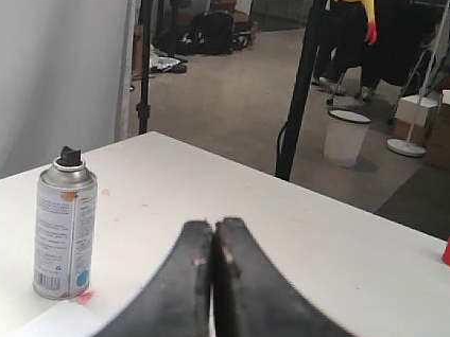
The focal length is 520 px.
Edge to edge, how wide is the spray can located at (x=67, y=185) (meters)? About 0.058 m.
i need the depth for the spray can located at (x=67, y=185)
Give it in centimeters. About 52.6 cm.
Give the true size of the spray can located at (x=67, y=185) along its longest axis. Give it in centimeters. About 16.3 cm.
